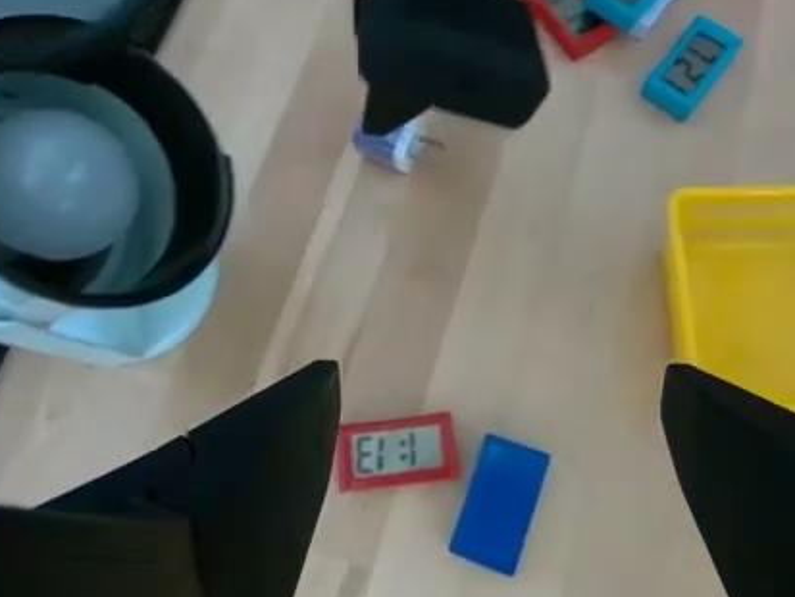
Width-wise, the blue block near column 499, row 501 comes in at 3.4 centimeters.
The estimated depth of the small red clock-faced block near column 397, row 451 from the camera is 32.5 centimeters.
Measured end to end, the blue block near column 499, row 501 is approximately 6.1 centimeters.
Going straight from the blue block near column 499, row 501 to the small red clock-faced block near column 397, row 451 covers 5.8 centimeters.
From the lens, the blue block near column 499, row 501 is about 31.2 centimeters away.
